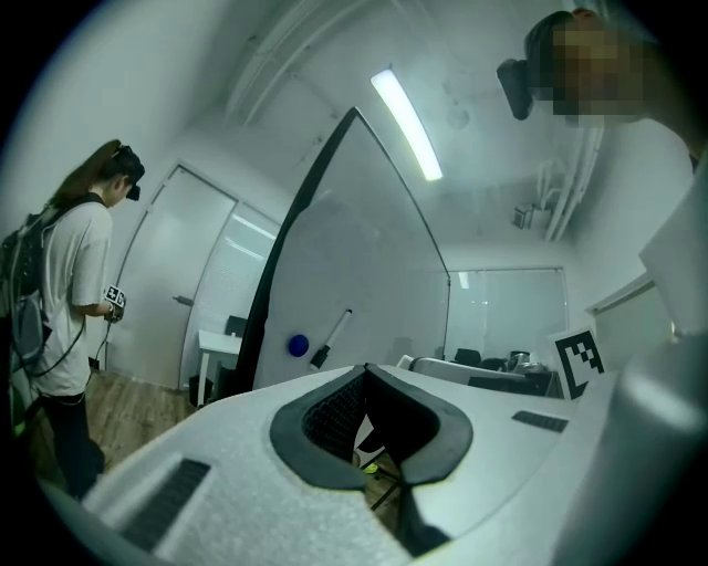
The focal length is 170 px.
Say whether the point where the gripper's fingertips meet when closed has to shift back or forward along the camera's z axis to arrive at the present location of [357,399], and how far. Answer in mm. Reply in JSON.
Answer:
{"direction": "back", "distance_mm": 19}

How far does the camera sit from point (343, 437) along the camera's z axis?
7.5 cm

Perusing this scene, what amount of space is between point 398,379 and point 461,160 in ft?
9.33

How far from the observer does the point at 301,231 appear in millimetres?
210

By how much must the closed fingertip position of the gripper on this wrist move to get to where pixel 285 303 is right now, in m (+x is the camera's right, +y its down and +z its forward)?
(-0.097, -0.029, 0.087)

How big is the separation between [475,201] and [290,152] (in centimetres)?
303.8

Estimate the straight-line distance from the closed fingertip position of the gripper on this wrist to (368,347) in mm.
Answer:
242

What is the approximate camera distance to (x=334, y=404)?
0.07 metres

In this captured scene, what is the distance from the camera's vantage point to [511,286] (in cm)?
187.5

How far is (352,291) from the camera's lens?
29.6cm

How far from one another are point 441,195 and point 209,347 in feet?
12.31

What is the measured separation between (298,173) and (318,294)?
9.131ft

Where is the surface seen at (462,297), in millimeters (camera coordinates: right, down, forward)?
(1561, 215, 2243)

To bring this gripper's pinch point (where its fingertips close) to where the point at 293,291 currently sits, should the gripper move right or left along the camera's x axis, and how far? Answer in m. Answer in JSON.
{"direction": "left", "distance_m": 0.090}

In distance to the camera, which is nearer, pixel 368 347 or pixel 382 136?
pixel 368 347

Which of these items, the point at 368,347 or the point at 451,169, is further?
the point at 451,169

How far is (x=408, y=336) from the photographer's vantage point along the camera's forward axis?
0.52 m

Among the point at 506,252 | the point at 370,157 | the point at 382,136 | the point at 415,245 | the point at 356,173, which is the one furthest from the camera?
the point at 506,252

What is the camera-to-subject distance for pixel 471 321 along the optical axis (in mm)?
2067

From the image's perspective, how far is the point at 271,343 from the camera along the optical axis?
180 mm

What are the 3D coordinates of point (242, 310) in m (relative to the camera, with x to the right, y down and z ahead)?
(-1.367, 0.318, 1.753)

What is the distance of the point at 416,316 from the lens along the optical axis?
58.3 centimetres

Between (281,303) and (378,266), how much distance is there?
235 mm

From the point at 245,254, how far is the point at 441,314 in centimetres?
215.1

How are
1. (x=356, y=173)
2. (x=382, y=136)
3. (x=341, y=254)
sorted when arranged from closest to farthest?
(x=341, y=254)
(x=356, y=173)
(x=382, y=136)

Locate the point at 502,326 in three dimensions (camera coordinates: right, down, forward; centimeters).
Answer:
(194.8, 58.2, 179.9)
